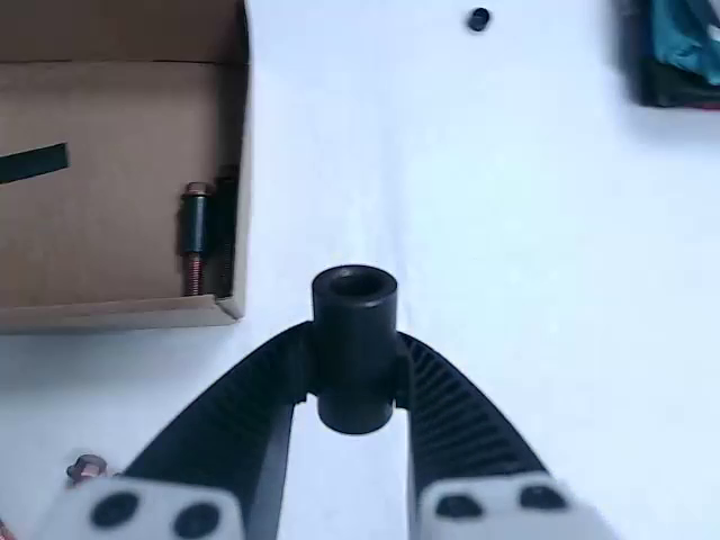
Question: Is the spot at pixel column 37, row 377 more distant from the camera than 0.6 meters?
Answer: No

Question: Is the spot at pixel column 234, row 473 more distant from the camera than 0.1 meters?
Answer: No

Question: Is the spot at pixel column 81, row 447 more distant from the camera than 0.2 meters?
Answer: Yes

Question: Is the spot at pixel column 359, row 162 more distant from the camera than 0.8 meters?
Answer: No

